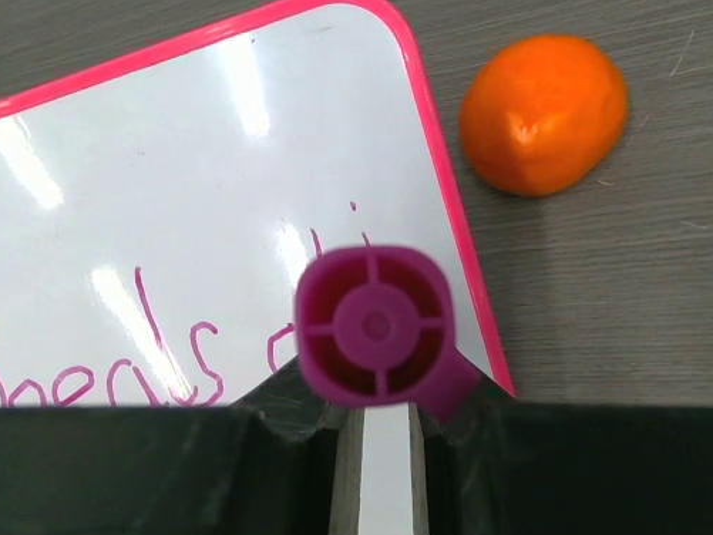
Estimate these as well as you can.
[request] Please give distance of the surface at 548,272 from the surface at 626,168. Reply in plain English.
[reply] It comes to 6.8 centimetres.
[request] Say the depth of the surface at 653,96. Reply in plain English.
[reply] Depth: 27.9 centimetres.
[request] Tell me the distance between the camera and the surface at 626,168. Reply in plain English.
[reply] About 27.8 centimetres.
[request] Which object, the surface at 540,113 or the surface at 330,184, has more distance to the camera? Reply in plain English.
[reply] I think the surface at 540,113.
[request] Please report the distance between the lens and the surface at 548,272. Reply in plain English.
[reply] It's about 28.4 centimetres away.
